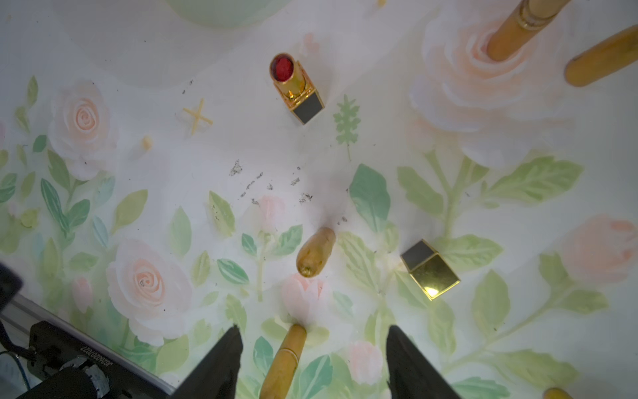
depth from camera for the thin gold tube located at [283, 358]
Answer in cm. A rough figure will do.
17
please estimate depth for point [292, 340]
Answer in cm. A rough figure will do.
19
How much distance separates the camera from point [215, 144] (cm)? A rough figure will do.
21
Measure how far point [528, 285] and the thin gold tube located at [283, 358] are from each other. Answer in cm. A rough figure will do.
19
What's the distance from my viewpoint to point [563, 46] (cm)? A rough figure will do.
15
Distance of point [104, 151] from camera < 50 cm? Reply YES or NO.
YES
